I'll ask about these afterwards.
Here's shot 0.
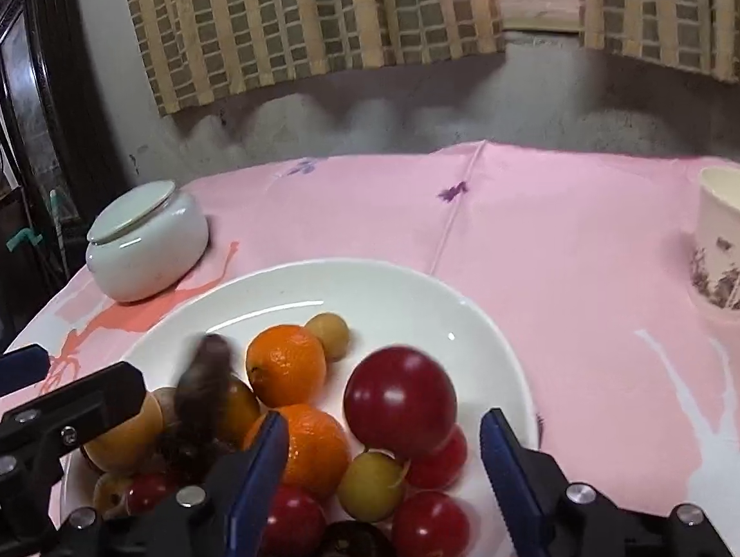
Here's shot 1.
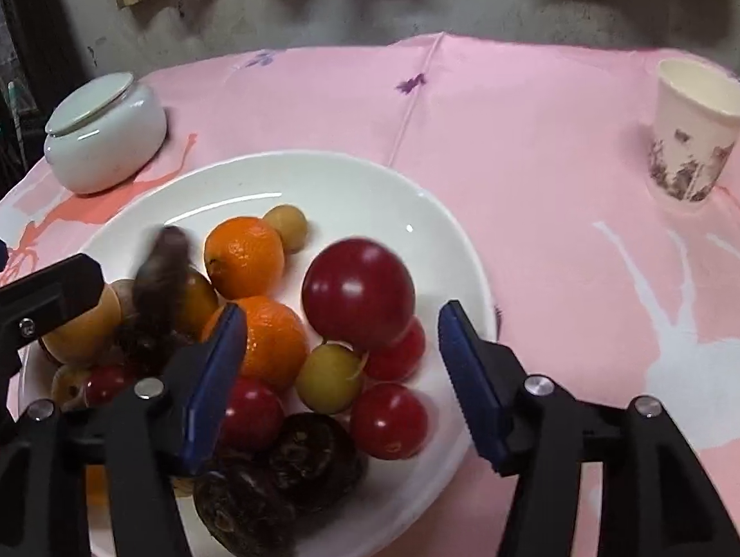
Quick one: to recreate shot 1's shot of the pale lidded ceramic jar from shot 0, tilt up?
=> no
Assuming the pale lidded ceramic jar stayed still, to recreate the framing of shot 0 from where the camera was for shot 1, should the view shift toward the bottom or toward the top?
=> toward the top
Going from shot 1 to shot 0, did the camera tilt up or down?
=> up
